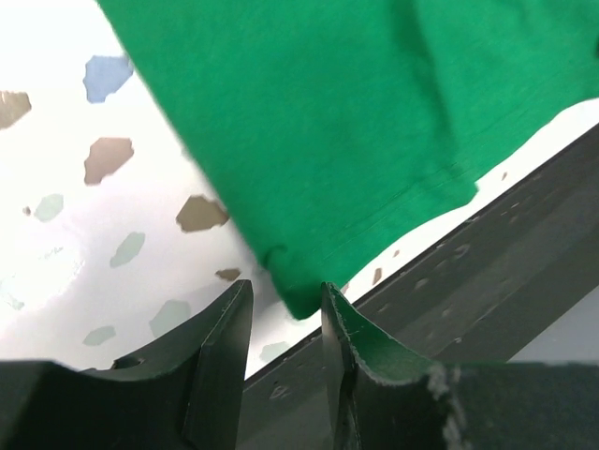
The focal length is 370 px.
range to point (x=371, y=124)	0.15 m
range to point (x=281, y=128)	0.14 m
range to point (x=209, y=211)	0.14 m
range to point (x=355, y=174)	0.16 m
